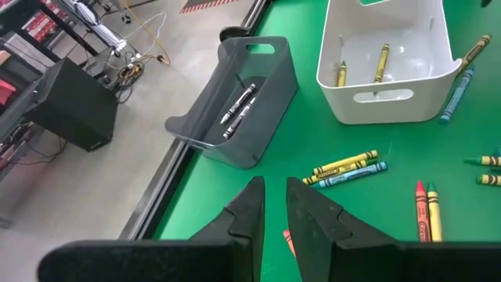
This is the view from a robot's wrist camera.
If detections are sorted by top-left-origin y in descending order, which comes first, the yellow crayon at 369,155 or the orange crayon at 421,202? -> the orange crayon
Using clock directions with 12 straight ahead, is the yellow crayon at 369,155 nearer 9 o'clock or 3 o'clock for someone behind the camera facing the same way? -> 3 o'clock
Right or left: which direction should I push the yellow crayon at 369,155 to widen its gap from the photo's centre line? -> right
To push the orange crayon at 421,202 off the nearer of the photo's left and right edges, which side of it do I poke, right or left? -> left
